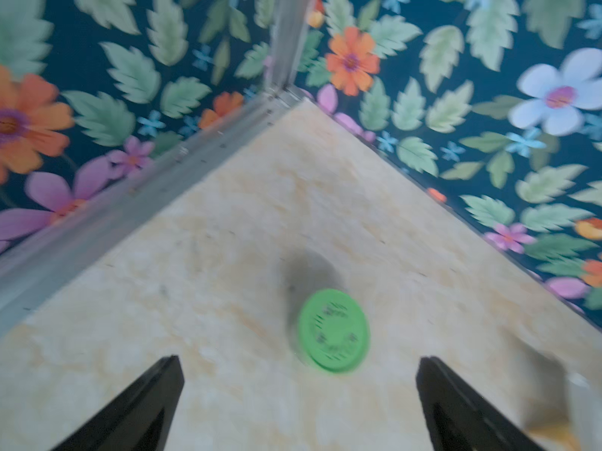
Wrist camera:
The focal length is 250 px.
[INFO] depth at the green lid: 0.228 m
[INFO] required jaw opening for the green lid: 0.068 m
